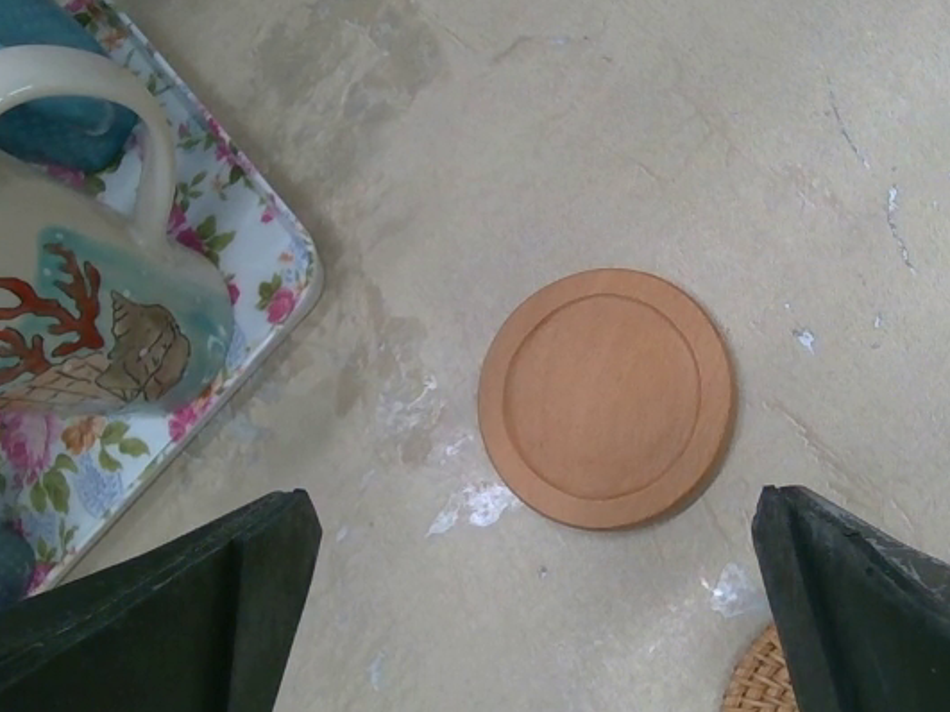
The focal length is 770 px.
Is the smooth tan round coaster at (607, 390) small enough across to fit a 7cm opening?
No.

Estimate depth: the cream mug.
21.8cm.

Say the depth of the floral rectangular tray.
33.0cm.

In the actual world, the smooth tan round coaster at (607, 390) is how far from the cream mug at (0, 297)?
18.4cm.

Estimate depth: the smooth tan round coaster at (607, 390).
26.4cm.

